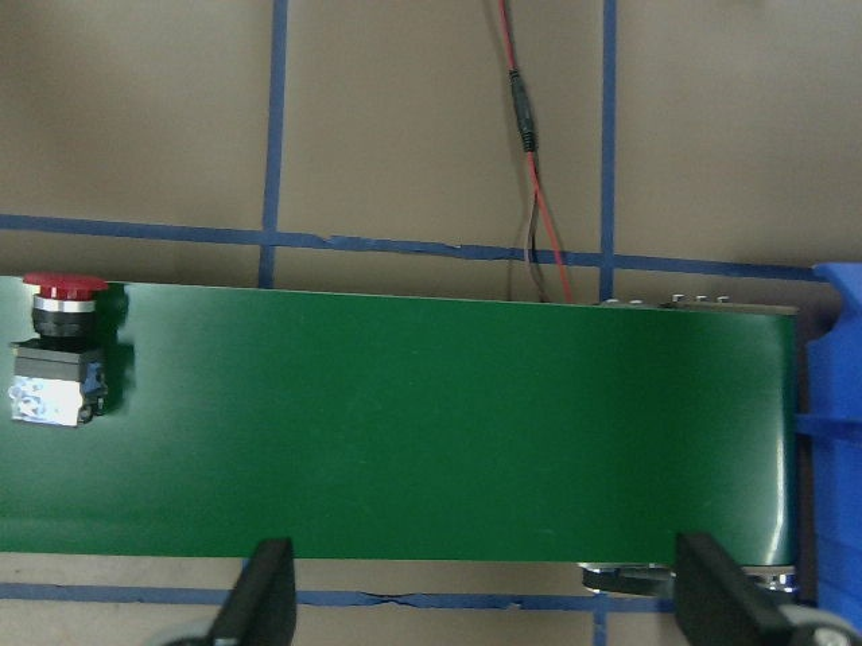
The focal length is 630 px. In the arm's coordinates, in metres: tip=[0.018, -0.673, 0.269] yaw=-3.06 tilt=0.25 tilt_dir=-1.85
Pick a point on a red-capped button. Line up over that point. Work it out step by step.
Red-capped button: pixel (55, 285)
Going straight down, the gripper lands at: (426, 468)
Offset right in the picture ~ -0.195 m
Offset up in the picture ~ 0.103 m
Picture right, in the arm's axes = (cos(yaw), sin(yaw)) = (cos(-3.06), sin(-3.06)) = (-0.997, -0.082)
Picture up, in the arm's axes = (-sin(yaw), cos(yaw)) = (0.082, -0.997)
Move = offset right * picture right + offset up * picture up = -0.195 * (-0.997, -0.082) + 0.103 * (0.082, -0.997) = (0.203, -0.087) m
Goal = tip + move = (0.018, -0.673) + (0.203, -0.087) = (0.221, -0.760) m
Length of the move = sqrt(0.203**2 + (-0.087)**2) = 0.221 m
Lined up to begin with (within 0.02 m)? 0.221 >= 0.02, so no
